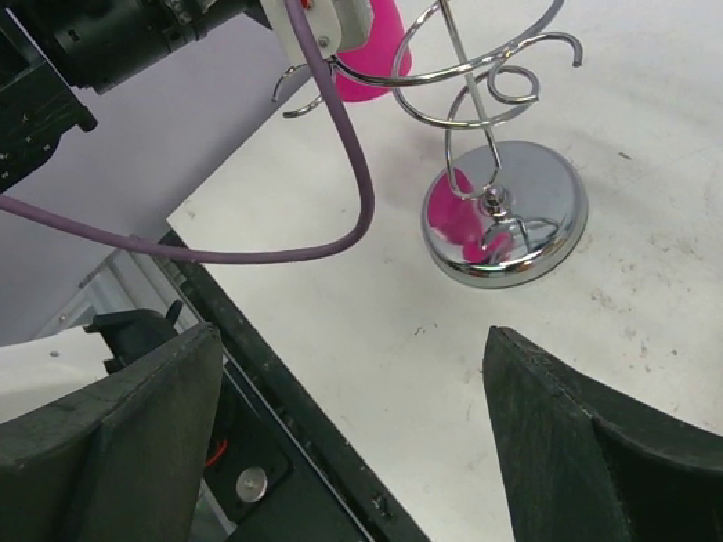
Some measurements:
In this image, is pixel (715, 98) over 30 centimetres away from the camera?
Yes

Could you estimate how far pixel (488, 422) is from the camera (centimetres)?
46.6 centimetres

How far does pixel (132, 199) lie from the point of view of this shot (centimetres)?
71.9 centimetres

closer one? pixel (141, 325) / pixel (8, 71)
Pixel (8, 71)

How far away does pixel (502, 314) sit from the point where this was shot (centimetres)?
50.3 centimetres

